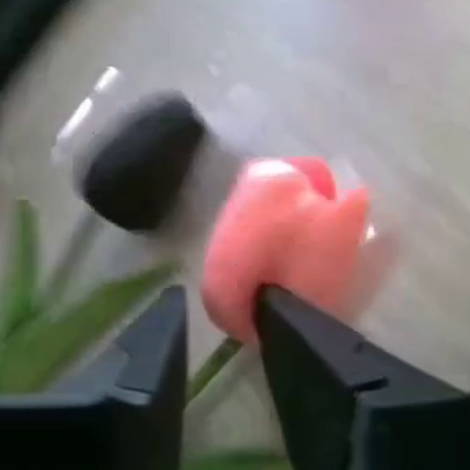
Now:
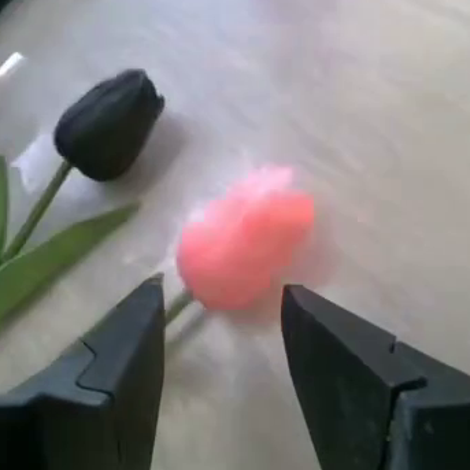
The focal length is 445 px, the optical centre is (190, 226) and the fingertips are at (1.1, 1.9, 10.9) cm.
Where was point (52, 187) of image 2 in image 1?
[81, 240]
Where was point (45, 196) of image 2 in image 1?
[73, 251]
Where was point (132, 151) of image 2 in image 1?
[170, 193]
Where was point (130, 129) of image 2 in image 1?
[165, 170]
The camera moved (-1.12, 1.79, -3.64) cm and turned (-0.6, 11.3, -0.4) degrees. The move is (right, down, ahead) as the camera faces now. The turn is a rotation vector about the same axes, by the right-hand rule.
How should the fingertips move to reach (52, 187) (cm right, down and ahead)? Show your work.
Match in image 1: (81, 240)
Lens distortion: small
Corrected for the turn = (81, 240) rotated by (0.6, -11.3, 0.4) degrees = (-18, 235)
Parallax in x = -18 - 52 = -70 px
Pixels from centre = -18 - 190 = -208 px
Depth = (focal length * move right - pixels from centre * move ahead) / parallax = (445 * (-1.12) - (-208) * (-3.64)) / (-70) = (-498.4 - 757.12) / (-70) = -1255.52 / (-70) = 17.9 cm
Right of the camera = (x - centre x) * depth / focal length = (52 - 190) * 17.9 / 445 = -5.6 cm
Down from the camera = (y - centre y) * depth / focal length = (187 - 226) * 17.9 / 445 = -1.6 cm
Offset = (right, down, depth) - fingertips = (-5.6, -1.6, 17.9) - (1.1, 1.9, 10.9) = (-6.7, -3.5, 7.0) cm
If I closed now, would that point be between the fingertips? no
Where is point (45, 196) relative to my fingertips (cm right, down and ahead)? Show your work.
Match in image 1: (73, 251)
Lens distortion: small
Corrected for the turn = (73, 251) rotated by (0.6, -11.3, 0.4) degrees = (-27, 247)
Parallax in x = -27 - 45 = -72 px
Pixels from centre = -27 - 190 = -217 px
Depth = (focal length * move right - pixels from centre * move ahead) / parallax = (445 * (-1.12) - (-217) * (-3.64)) / (-72) = (-498.4 - 789.88) / (-72) = -1288.28 / (-72) = 17.9 cm
Right of the camera = (x - centre x) * depth / focal length = (45 - 190) * 17.9 / 445 = -5.8 cm
Down from the camera = (y - centre y) * depth / focal length = (196 - 226) * 17.9 / 445 = -1.2 cm
Offset = (right, down, depth) - fingertips = (-5.8, -1.2, 17.9) - (1.1, 1.9, 10.9) = (-6.9, -3.1, 7.0) cm
If I closed now, would that point be between the fingertips? no
